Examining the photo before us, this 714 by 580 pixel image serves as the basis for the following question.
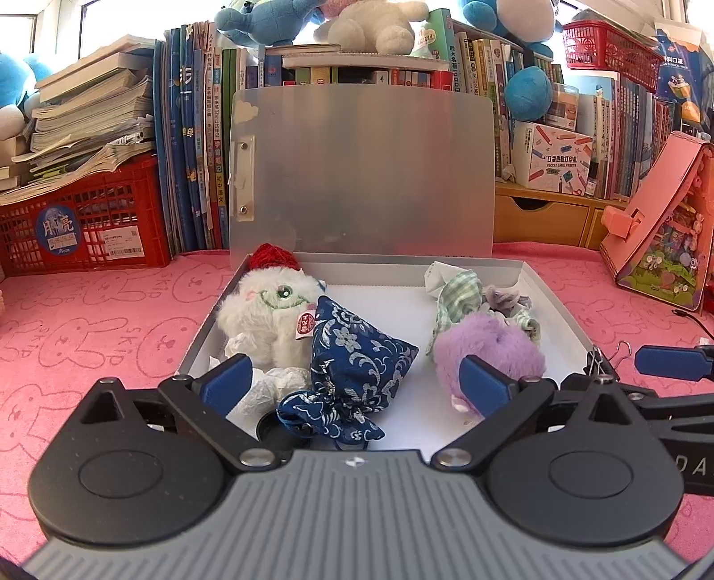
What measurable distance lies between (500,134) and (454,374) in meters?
0.405

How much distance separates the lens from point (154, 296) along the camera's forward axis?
1.054ft

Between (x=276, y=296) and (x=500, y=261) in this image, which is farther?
(x=500, y=261)

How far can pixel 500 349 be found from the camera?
0.652ft

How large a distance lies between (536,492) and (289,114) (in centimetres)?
40.1

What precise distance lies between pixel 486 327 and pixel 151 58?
46.2cm

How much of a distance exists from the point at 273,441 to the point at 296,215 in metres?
0.267

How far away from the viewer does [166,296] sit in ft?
1.057

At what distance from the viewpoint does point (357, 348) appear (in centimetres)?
20.5

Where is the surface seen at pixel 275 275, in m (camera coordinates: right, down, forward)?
(-0.061, -0.004, 0.244)

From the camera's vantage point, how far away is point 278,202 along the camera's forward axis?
1.223 feet

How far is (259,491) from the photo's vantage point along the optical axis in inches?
1.94

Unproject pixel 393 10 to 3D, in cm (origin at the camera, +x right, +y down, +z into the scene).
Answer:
(5.1, -38.0, 35.3)

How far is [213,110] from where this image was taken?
335mm

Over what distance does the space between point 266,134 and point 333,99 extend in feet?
0.293

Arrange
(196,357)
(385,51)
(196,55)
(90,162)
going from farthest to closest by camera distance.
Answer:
(385,51) > (196,55) > (90,162) > (196,357)

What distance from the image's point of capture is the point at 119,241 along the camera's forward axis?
0.359 metres

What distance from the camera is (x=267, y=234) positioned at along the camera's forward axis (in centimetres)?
37.7

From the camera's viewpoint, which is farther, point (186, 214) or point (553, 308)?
point (186, 214)

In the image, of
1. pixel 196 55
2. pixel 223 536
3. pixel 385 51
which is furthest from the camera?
pixel 385 51

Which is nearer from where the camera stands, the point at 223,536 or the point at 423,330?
the point at 223,536

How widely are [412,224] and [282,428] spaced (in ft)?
0.935

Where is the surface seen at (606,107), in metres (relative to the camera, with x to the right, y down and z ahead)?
(0.401, -0.279, 0.369)
